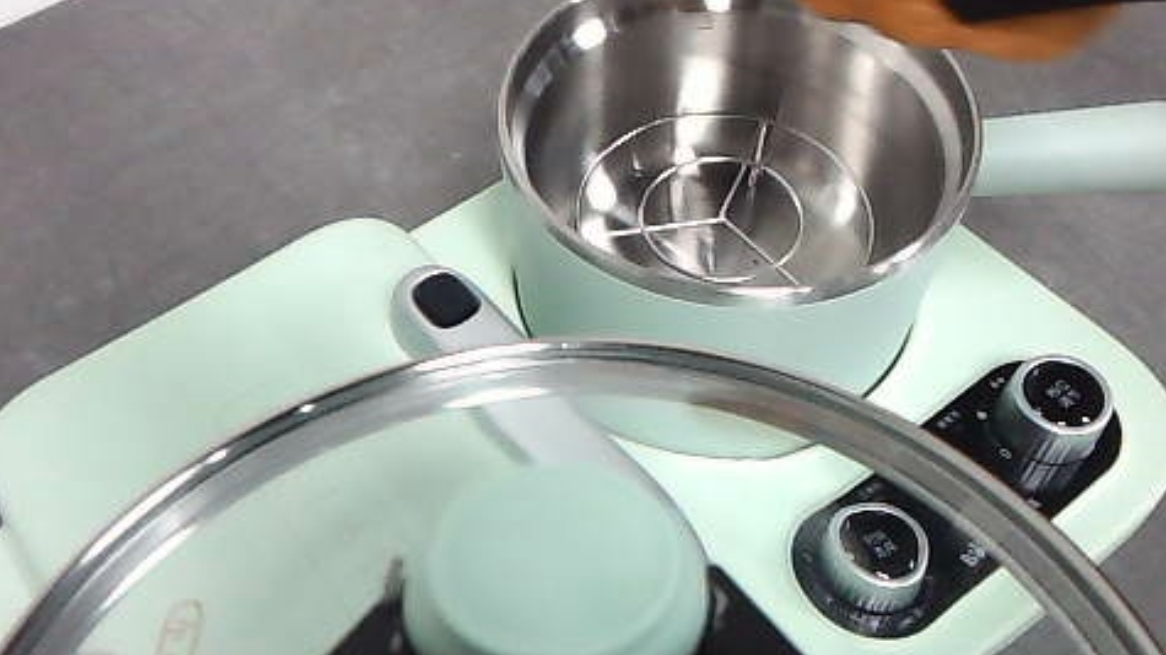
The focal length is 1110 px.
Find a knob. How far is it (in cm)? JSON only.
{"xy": [875, 545], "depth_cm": 35.0}
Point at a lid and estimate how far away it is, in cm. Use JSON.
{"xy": [592, 589], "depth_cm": 10.5}
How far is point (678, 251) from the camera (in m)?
0.423
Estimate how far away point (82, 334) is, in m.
0.496
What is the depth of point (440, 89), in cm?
58.3
